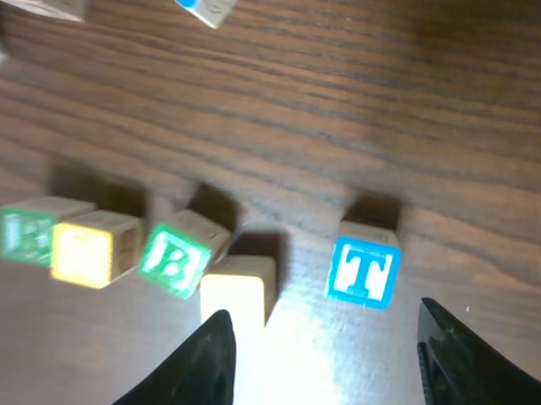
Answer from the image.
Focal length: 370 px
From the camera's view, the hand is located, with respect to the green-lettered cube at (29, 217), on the right.
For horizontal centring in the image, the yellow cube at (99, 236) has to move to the right.
